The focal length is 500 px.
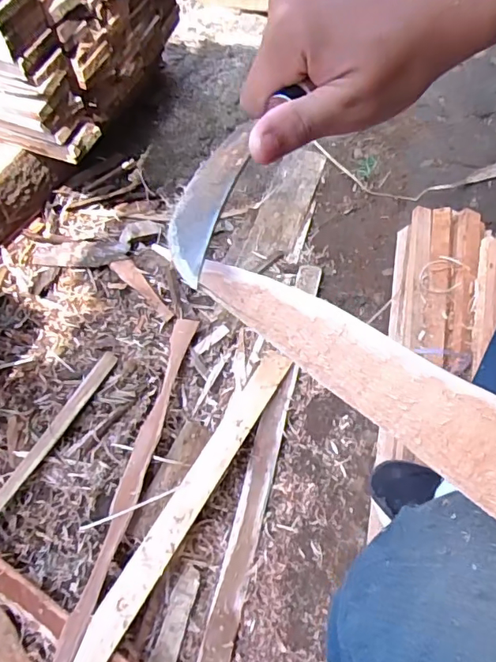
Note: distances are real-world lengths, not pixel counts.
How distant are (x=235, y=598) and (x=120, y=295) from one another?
0.613 metres

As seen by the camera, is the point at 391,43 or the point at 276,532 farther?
the point at 276,532

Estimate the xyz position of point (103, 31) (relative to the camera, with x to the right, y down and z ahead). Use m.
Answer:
(-0.257, -0.532, 0.895)

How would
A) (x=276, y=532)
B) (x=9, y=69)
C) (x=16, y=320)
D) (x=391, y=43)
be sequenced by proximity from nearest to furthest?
1. (x=391, y=43)
2. (x=9, y=69)
3. (x=276, y=532)
4. (x=16, y=320)

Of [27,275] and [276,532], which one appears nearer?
[276,532]

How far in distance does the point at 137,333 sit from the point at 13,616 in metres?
0.520

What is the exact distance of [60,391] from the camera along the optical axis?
962 mm

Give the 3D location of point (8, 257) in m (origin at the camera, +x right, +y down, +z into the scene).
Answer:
(-0.493, -0.150, 1.037)

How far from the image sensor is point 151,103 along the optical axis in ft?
4.069

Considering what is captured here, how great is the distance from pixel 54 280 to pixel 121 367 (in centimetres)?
24.6

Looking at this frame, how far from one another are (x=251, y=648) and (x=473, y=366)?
57.5 cm

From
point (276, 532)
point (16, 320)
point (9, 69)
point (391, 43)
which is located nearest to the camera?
point (391, 43)

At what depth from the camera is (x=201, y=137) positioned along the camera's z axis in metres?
1.216

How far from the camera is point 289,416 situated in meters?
0.988

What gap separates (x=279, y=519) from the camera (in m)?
0.909

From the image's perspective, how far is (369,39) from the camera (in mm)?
212

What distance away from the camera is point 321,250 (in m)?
1.131

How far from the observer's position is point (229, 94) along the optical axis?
49.93 inches

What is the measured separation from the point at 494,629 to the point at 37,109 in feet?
3.027

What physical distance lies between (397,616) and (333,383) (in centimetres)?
10.1

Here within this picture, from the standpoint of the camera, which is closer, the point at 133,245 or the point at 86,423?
the point at 86,423

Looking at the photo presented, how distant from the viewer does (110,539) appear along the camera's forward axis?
830 mm

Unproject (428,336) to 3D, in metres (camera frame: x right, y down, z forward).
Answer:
(0.287, 0.009, 0.802)
